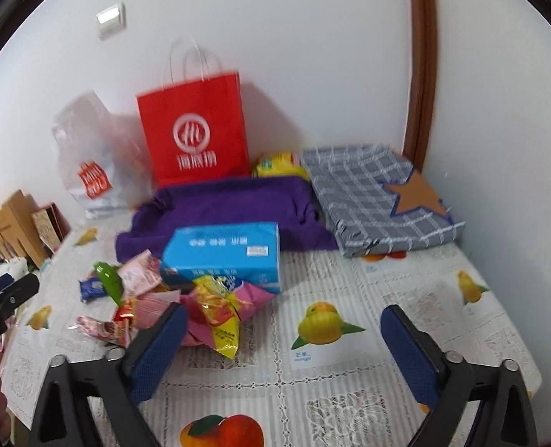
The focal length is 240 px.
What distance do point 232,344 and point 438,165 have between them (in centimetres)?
63.1

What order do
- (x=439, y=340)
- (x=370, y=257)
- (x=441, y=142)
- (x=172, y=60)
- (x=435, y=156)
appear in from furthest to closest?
(x=435, y=156) > (x=441, y=142) > (x=172, y=60) > (x=370, y=257) > (x=439, y=340)

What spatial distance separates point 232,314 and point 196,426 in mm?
127

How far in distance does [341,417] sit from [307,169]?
42.7 cm

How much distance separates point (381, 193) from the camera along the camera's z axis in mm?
449

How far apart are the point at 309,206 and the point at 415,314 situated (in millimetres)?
240

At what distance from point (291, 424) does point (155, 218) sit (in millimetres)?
439

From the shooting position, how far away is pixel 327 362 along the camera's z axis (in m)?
0.211

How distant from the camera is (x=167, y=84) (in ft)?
1.543

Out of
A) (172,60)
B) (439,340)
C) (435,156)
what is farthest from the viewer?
(435,156)

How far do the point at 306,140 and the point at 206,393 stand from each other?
0.586m

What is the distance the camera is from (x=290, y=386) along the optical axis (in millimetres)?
192

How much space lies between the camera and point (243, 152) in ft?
1.619

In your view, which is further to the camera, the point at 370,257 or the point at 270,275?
the point at 370,257

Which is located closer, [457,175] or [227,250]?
[227,250]

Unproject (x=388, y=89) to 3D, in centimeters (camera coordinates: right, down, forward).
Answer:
(29.5, -36.5, 50.9)

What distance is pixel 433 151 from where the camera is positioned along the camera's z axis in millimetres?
520

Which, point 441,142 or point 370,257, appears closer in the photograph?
point 370,257

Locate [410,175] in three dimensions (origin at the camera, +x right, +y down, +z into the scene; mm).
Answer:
(305, -115, 467)

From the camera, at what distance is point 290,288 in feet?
0.993

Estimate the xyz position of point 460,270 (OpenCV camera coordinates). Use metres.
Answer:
(0.300, 0.072, 0.291)

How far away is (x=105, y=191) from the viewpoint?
466 millimetres

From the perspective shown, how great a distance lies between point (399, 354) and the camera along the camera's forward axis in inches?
3.12
